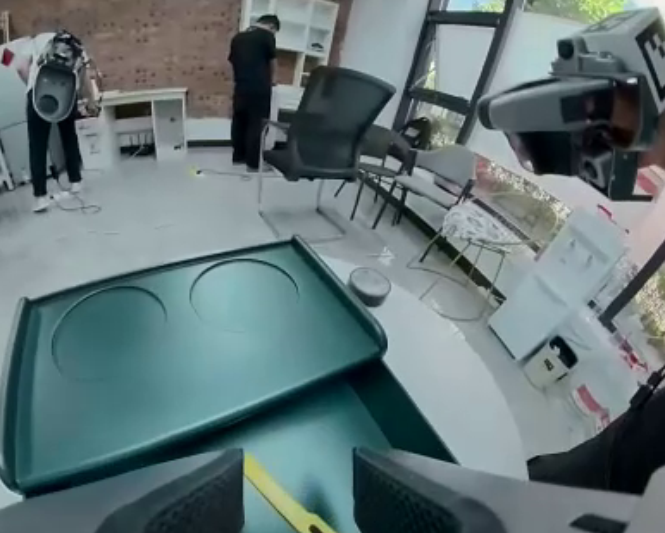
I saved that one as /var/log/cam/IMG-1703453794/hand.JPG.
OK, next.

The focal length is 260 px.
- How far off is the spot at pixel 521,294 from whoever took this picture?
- Approx. 1.40 m
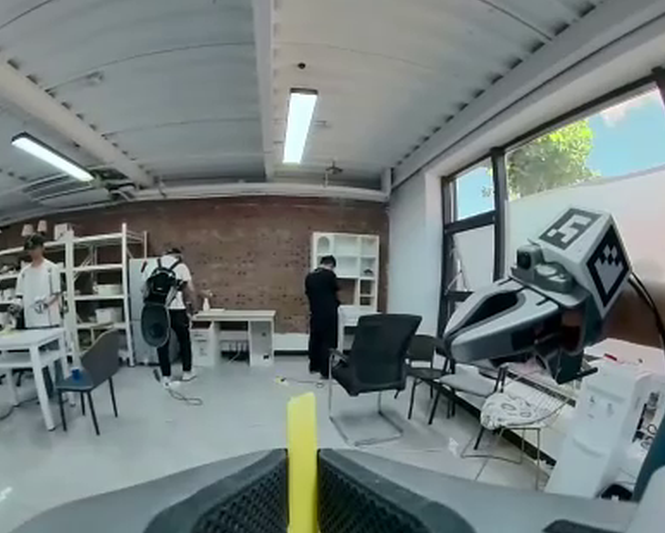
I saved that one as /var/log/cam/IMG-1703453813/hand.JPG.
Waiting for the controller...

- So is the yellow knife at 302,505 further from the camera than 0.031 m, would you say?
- Yes
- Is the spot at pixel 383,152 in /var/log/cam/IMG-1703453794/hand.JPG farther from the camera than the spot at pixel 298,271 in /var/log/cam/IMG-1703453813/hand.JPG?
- No
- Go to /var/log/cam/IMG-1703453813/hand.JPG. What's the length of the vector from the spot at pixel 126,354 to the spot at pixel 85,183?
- Approx. 2.75 m
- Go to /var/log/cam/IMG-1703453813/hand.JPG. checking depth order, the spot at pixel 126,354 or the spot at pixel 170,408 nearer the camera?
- The spot at pixel 170,408
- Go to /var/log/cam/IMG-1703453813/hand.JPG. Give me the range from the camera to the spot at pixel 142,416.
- Approx. 1.76 m
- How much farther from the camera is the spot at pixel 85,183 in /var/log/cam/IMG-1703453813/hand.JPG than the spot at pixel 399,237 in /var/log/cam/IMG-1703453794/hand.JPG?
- 0.76 m
